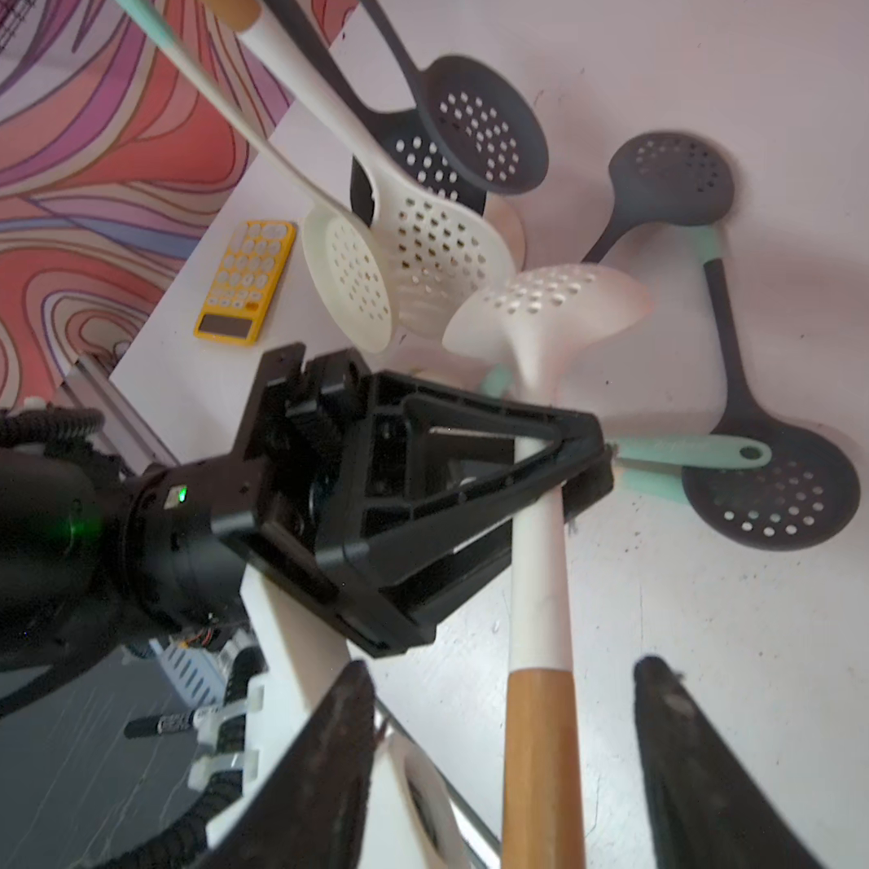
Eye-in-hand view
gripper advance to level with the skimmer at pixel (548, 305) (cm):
14.0
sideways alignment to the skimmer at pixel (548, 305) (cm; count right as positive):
1.7
